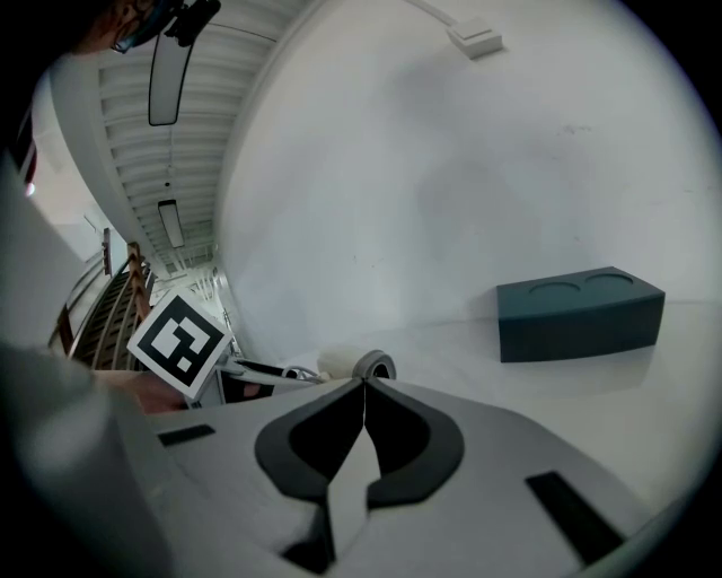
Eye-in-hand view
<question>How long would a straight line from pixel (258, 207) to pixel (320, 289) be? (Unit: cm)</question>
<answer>63.6 centimetres.</answer>
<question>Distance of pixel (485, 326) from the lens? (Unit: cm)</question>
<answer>29.1 centimetres.</answer>
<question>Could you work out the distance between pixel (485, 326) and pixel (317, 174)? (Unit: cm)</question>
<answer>62.0 centimetres.</answer>
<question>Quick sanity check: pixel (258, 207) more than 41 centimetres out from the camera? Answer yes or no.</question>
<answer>Yes.</answer>
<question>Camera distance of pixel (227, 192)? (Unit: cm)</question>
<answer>117.1 centimetres.</answer>
